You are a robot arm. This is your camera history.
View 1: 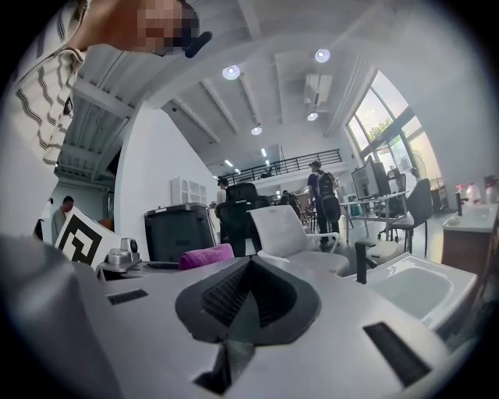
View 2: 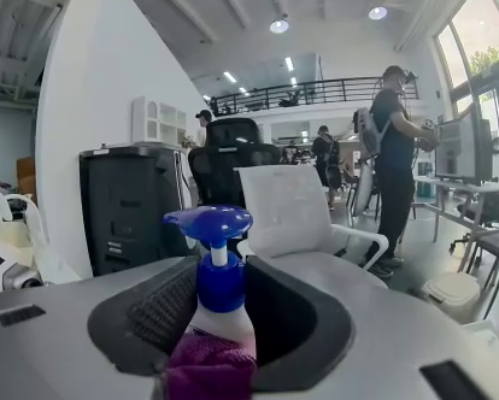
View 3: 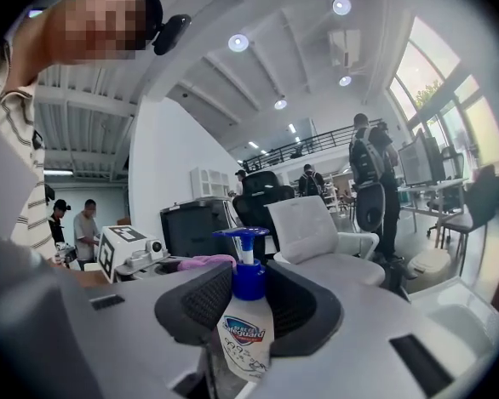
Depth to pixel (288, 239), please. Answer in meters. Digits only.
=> 0.76
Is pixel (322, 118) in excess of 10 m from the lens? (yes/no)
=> no
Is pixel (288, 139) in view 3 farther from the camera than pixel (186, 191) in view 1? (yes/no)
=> yes
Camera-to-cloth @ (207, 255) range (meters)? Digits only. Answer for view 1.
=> 0.13
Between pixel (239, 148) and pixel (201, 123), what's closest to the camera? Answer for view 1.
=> pixel (201, 123)
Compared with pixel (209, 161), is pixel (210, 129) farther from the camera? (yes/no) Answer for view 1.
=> no
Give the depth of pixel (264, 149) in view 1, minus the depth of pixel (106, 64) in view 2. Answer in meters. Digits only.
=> 5.11
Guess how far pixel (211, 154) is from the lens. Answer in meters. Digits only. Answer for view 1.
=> 6.51
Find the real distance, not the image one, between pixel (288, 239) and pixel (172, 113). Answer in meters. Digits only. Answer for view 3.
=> 3.21
